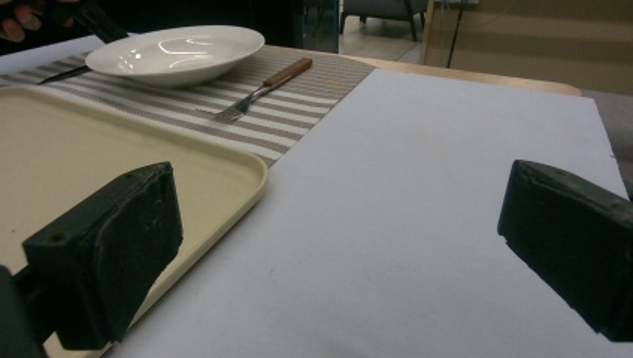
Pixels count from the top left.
dist the tray seen at x=90, y=142 to pixel x=393, y=231 (centimetres)? A rough figure will do.
About 27 cm

I'm trying to figure out if the plate seen at x=175, y=52 or the fork seen at x=262, y=90 is closer to the camera. Which?
The fork

Straight-line distance, the fork seen at x=262, y=90 to the plate seen at x=175, y=52 (centimetres)? A rough figure will do.
About 19 cm

depth of the tray seen at x=90, y=142
Measure in centimetres. A rough figure will do.
About 29 cm

Camera distance of pixel x=296, y=123 (centimetres)? A rough figure will do.
About 31 cm

Distance of pixel x=242, y=237 from the lens (centimetres)? A rough figure will do.
About 20 cm

Between pixel x=273, y=169 and pixel x=526, y=32, how far is it (centimetres)? A rough figure will do.
About 138 cm

